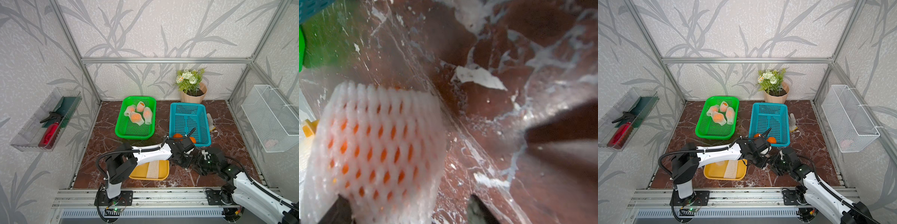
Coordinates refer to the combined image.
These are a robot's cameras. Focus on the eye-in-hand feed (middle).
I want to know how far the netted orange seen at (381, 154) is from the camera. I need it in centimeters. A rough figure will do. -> I'd say 9cm.
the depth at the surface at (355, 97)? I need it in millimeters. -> 96mm, roughly.
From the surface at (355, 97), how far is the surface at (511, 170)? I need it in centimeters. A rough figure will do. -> Estimated: 9cm.
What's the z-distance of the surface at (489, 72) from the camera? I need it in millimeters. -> That's 98mm.
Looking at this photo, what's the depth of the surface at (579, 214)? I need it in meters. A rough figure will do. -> Estimated at 0.11m.
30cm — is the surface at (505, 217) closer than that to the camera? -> yes
